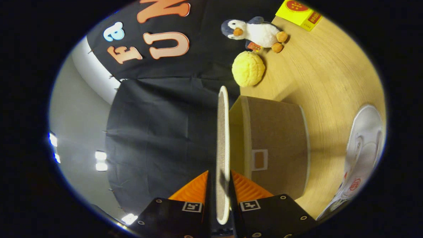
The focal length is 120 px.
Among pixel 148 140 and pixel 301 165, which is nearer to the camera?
pixel 301 165

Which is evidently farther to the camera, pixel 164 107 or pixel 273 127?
pixel 164 107

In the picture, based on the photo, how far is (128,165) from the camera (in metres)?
0.796

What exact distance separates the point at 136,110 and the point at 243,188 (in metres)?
1.154

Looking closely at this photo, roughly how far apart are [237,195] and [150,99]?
114.0 cm

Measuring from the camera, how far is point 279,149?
6.68 inches

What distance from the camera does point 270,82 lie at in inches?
14.33

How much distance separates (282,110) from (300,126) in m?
0.062

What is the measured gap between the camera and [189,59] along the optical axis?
79.2 centimetres

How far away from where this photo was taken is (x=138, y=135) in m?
0.892

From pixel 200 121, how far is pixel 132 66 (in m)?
0.906

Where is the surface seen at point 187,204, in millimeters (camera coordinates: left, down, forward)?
(19, 70, 62)

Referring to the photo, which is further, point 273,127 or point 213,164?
point 213,164

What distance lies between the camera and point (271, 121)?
186 millimetres

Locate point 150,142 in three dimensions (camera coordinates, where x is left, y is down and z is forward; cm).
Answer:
(52.6, 22.4, 88.5)

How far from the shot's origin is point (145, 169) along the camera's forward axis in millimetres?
812

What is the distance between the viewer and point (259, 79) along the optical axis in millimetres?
404
